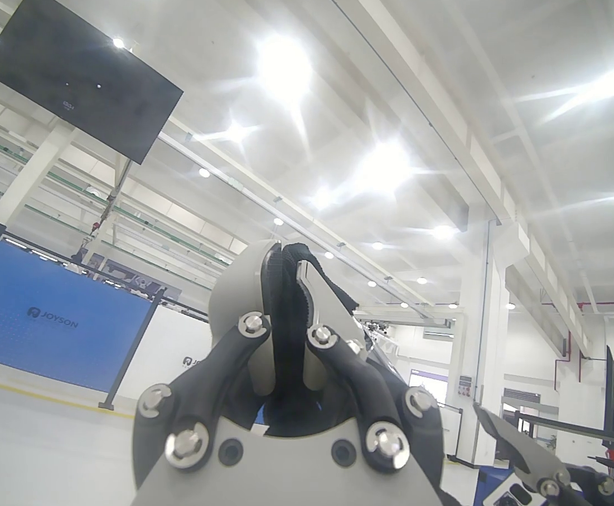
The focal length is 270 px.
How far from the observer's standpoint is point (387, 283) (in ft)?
23.441

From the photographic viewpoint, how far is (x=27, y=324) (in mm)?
2006

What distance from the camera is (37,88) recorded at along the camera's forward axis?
1.897 metres

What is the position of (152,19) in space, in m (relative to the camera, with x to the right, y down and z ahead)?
(-2.404, -3.674, 3.952)

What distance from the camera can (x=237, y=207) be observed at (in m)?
6.550

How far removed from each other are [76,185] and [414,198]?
775.1 centimetres

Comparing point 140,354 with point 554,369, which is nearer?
point 140,354

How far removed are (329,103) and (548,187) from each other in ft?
14.745

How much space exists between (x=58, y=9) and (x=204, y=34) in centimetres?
266.1

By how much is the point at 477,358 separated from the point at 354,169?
4973mm

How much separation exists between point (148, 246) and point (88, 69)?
221.61 inches

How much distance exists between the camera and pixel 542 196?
542.0 centimetres

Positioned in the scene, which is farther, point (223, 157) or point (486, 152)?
point (486, 152)

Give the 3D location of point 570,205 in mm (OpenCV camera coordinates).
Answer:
(5287, -963, 5374)

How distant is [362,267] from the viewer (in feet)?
22.359

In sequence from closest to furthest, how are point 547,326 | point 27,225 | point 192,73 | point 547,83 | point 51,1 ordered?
point 51,1 → point 547,83 → point 192,73 → point 27,225 → point 547,326

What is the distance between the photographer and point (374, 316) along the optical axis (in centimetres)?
832.3

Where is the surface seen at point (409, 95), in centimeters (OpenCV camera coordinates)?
(146.3, -225.4, 393.4)

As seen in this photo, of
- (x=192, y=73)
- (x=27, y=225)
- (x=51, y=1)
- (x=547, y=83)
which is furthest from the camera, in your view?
(x=27, y=225)

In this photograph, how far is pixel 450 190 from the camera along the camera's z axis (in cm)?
585.7

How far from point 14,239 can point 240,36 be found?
3998 mm

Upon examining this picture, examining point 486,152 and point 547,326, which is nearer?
point 486,152

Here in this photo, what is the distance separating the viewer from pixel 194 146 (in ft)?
12.695
